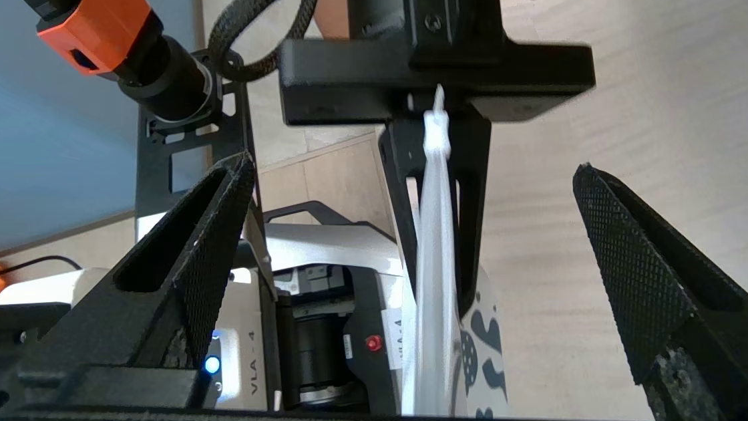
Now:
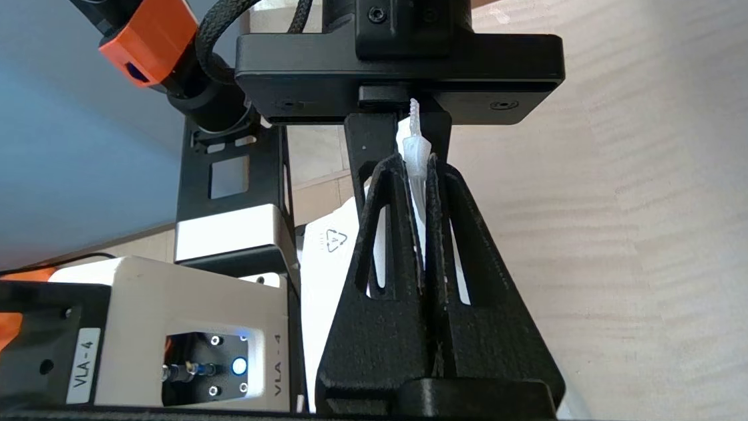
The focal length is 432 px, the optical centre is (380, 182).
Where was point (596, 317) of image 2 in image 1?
[580, 313]
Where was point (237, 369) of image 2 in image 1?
[210, 368]
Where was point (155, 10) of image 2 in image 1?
out of view
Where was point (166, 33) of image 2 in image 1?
[118, 16]
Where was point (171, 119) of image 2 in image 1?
[121, 104]
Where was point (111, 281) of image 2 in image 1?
[70, 298]
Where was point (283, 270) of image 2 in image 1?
[253, 264]
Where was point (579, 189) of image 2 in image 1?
[560, 184]
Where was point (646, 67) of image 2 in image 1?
[623, 59]
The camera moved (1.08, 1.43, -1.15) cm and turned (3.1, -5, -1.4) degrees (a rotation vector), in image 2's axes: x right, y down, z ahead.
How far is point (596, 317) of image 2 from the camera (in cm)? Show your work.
Match in image 1: (580, 313)
Lens distortion: small
With the camera's turn undone = (580, 313) rotated by (-3.1, 5, 1.4) degrees = (628, 351)
Disparity in y = 351 − 317 = 34 px
Pixels from centre = 351 − 182 = 169 px
Depth = (focal length × move down − pixels from centre × move ahead) / disparity = (432 × 1.43 − 169 × (-1.15)) / 34 = (617.76 − (-194.35)) / 34 = 812.11 / 34 = 23.9 cm
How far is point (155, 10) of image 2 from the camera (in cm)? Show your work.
Match in image 1: out of view, so can't triangulate
Depth ≈ 41.3 cm
